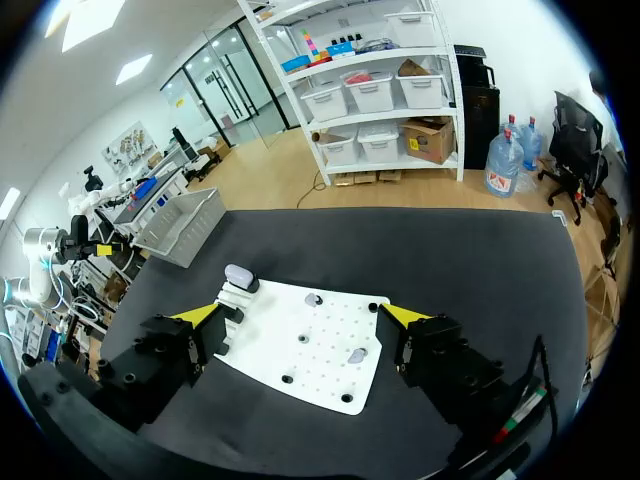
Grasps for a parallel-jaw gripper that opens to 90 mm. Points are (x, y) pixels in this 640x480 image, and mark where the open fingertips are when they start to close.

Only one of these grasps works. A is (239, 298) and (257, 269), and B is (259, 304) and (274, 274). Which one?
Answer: A

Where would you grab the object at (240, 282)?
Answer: [[238, 294], [252, 270]]

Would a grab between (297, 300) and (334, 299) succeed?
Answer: Yes

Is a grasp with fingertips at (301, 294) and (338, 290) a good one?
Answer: No

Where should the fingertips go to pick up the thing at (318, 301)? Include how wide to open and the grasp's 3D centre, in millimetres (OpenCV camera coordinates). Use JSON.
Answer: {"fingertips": [[313, 290], [316, 311]], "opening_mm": 34, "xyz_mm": [10, 96, 289]}

